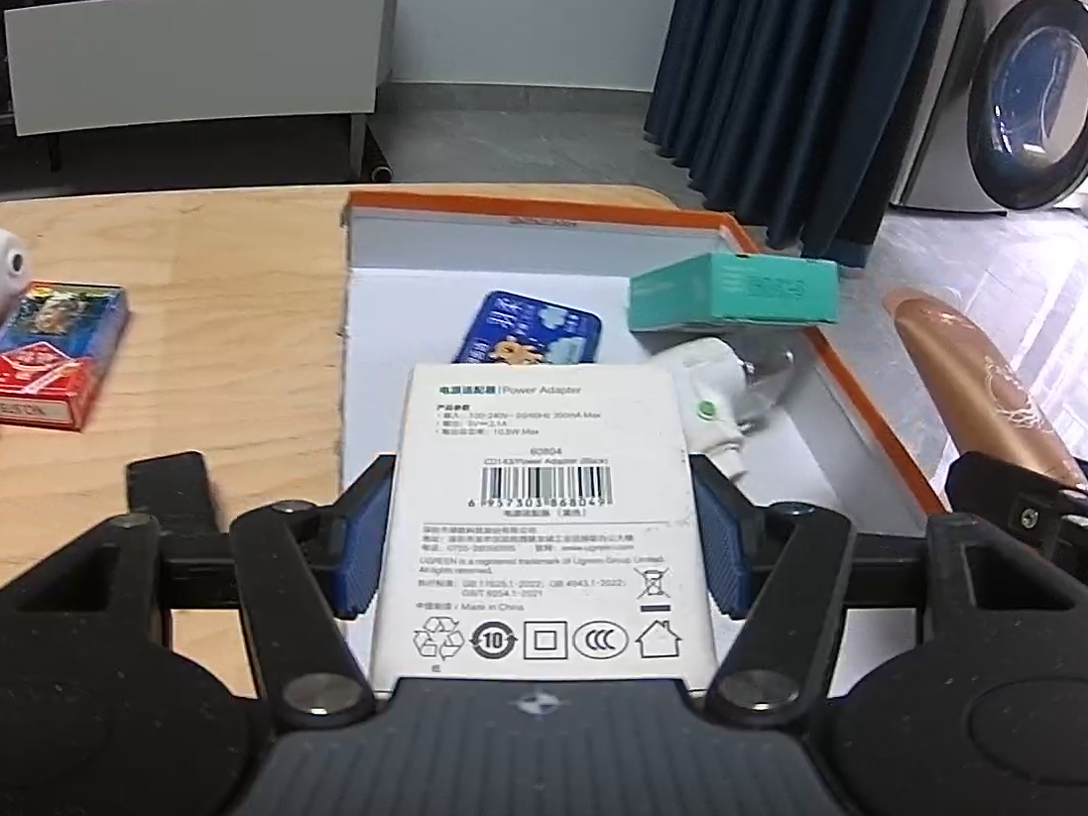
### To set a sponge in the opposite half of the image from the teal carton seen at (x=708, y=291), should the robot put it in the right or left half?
left

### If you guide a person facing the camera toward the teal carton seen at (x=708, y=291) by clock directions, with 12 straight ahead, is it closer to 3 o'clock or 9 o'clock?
9 o'clock

